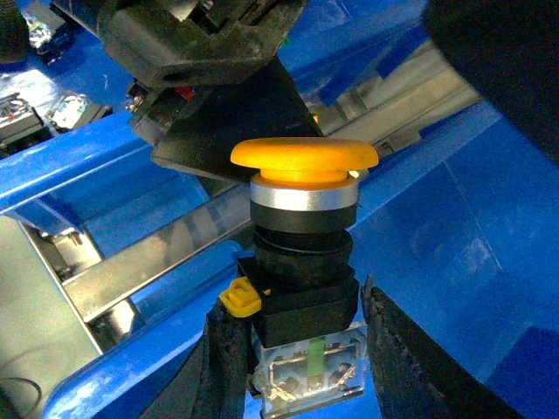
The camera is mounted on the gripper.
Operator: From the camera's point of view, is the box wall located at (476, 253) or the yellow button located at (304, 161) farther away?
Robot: That's the box wall.
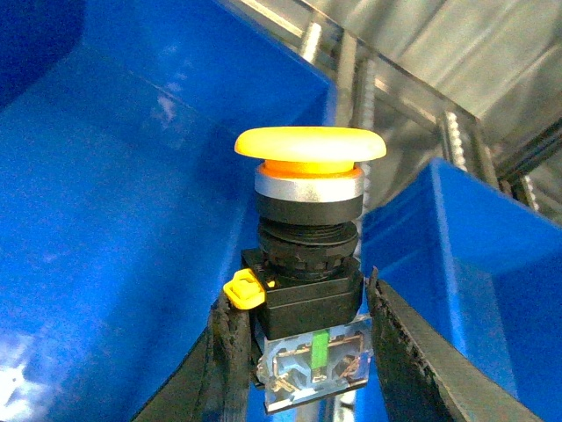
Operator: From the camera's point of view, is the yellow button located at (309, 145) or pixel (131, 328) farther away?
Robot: That's pixel (131, 328).
